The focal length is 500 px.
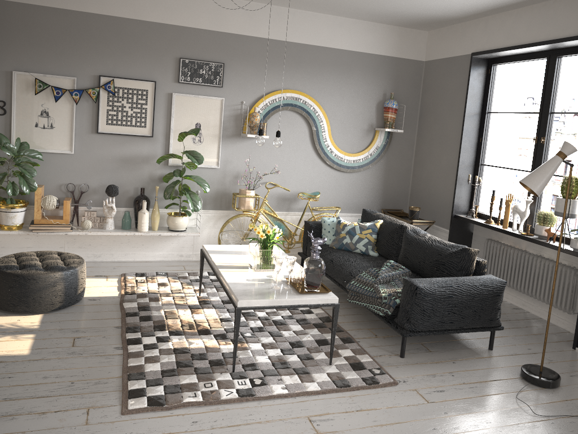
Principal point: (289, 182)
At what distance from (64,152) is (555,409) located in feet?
15.9

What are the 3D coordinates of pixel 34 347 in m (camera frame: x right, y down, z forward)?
(-1.74, 1.13, 3.41)

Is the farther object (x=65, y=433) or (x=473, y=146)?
(x=473, y=146)

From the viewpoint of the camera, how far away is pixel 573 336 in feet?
14.6

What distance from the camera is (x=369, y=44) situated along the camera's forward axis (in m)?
6.20

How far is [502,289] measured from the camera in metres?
3.89

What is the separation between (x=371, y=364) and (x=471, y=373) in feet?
2.37

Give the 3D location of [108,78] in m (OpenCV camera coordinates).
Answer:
(-1.90, -1.09, 5.26)

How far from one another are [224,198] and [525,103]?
45533mm

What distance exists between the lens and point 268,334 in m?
3.90

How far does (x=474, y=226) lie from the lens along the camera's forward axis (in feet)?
19.3

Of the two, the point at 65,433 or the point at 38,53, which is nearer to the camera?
the point at 65,433

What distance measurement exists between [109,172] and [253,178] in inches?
63.8

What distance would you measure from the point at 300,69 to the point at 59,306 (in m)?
3.62

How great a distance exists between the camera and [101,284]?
187 inches

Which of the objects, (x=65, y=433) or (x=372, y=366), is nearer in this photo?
(x=65, y=433)

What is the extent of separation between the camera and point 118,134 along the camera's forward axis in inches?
211

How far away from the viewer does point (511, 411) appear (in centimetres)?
312

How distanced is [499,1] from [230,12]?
9.18 ft

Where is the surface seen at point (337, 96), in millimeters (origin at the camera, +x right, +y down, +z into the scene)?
(602, -1058, 6154)

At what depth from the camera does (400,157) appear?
6.55m

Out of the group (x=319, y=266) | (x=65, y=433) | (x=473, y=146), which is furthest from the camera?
(x=473, y=146)

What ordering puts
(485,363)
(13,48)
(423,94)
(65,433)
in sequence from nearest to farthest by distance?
(65,433) → (485,363) → (13,48) → (423,94)
